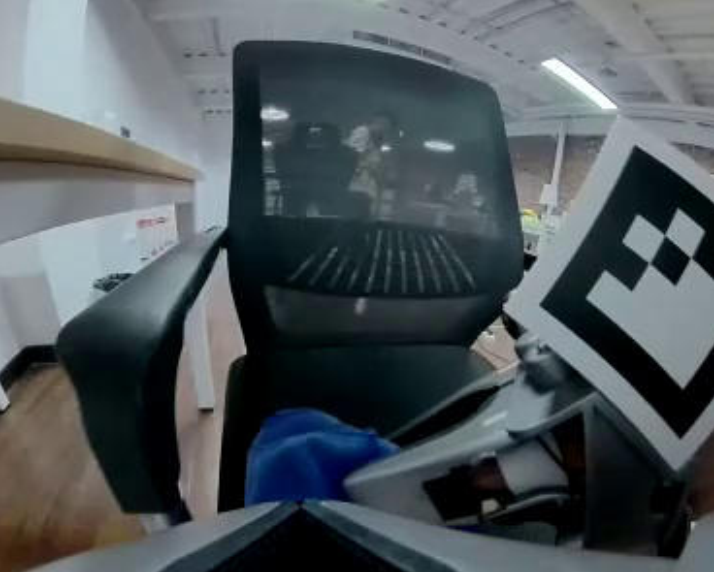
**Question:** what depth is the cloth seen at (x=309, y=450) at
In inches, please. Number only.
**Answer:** 5.4

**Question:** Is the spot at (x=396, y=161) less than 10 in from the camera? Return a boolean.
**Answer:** False

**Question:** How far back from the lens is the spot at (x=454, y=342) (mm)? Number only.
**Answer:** 589

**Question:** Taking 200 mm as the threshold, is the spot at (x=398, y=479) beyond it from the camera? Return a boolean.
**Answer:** False

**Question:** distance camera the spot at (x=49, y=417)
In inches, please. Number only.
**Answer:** 24.3

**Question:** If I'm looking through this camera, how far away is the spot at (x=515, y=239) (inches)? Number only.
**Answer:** 20.4

